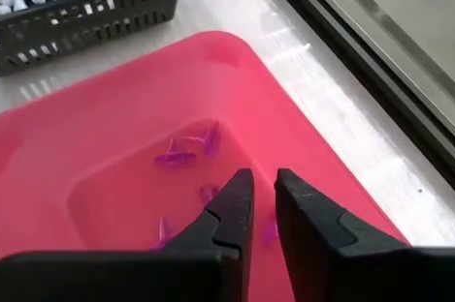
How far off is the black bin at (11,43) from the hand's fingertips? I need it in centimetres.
18.4cm
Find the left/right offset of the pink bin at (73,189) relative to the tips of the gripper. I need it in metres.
left 0.105m
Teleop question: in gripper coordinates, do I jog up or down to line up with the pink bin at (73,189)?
down
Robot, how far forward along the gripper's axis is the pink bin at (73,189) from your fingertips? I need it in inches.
2.3in
